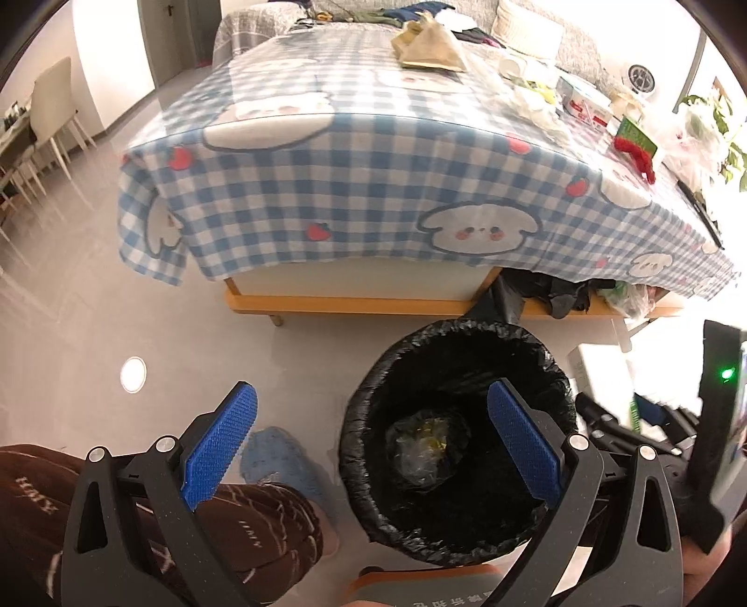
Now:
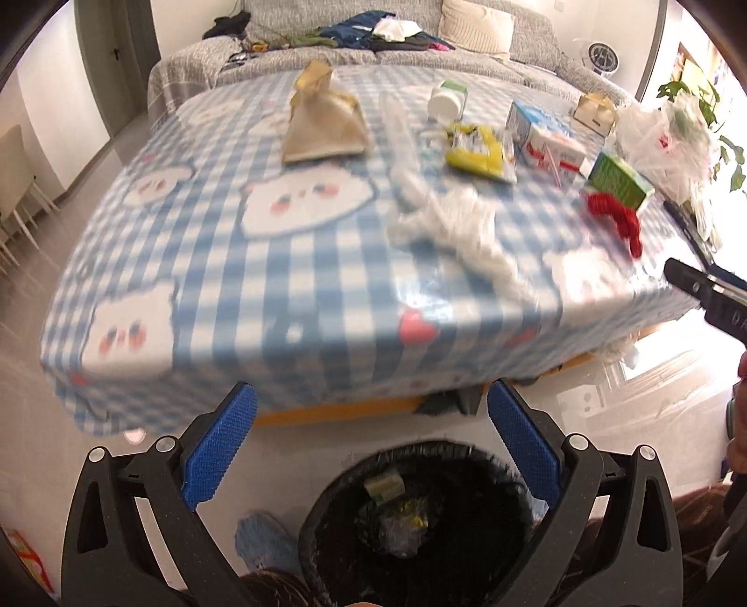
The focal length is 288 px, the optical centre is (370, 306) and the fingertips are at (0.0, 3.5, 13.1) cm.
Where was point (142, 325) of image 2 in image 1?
[294, 106]
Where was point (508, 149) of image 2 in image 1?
[558, 97]
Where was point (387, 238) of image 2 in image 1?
[488, 107]
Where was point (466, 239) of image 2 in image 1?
[539, 118]
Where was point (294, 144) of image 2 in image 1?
[411, 56]
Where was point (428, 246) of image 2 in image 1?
[514, 117]
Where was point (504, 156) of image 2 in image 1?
[555, 98]
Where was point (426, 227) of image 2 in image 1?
[514, 102]
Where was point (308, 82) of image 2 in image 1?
[423, 22]
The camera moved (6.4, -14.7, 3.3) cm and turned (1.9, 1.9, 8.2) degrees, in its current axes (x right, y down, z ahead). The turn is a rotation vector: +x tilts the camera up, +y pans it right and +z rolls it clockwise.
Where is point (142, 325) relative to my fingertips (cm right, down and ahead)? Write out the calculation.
In image 1: (294, 106)
Lens distortion: too large to triangulate
Estimated depth ≈ 14.2 cm
Right of the camera ≈ -14.8 cm
Down from the camera ≈ 1.2 cm
Offset = (right, down, depth) − fingertips = (-14.8, 1.2, 14.2) − (0.0, 3.5, 13.1) = (-14.8, -2.3, 1.1) cm
Between the fingers? no
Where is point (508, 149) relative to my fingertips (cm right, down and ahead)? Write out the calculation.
In image 1: (558, 97)
Lens distortion: too large to triangulate
Estimated depth ≈ 21.9 cm
Right of the camera ≈ 13.0 cm
Down from the camera ≈ -14.8 cm
Offset = (right, down, depth) − fingertips = (13.0, -14.8, 21.9) − (0.0, 3.5, 13.1) = (13.0, -18.3, 8.8) cm
Between the fingers? no
